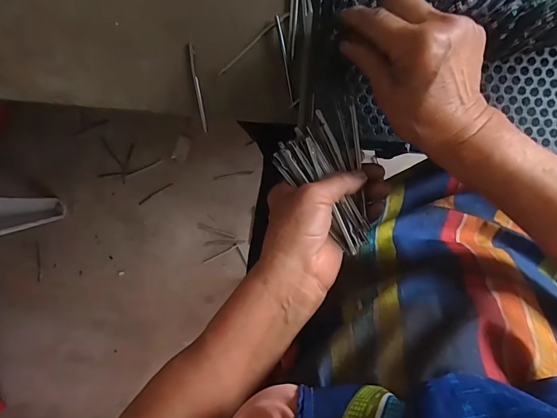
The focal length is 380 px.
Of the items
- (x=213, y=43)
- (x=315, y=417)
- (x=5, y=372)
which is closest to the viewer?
(x=315, y=417)

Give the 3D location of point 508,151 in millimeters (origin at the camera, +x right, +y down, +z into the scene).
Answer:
(157, -39, 255)

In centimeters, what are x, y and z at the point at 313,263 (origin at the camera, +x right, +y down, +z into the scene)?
(2.6, 4.1, 28.2)

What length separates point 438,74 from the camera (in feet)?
0.80

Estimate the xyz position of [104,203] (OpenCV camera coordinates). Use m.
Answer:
(-0.451, -0.015, 0.971)

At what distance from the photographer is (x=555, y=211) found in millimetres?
252

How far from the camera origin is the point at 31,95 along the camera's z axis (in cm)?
43.1

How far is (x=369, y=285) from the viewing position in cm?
31.7

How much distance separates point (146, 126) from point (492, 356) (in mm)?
904

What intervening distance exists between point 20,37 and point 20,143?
0.63 m

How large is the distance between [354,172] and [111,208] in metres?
0.82

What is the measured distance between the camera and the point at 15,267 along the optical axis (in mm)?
913

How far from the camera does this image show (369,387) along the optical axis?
0.716 feet

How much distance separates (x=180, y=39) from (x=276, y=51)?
11.3cm

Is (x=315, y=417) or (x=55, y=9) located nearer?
(x=315, y=417)

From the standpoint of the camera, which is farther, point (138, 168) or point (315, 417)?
point (138, 168)

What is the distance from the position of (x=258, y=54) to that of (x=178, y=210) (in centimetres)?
60.5

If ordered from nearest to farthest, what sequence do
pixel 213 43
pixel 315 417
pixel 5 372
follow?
pixel 315 417 < pixel 213 43 < pixel 5 372

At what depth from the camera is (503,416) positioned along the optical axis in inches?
5.82

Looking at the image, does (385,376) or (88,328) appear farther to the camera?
(88,328)

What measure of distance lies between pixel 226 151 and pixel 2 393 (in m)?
0.83

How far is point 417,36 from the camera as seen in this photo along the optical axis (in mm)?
235

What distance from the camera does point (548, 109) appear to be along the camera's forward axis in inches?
13.56
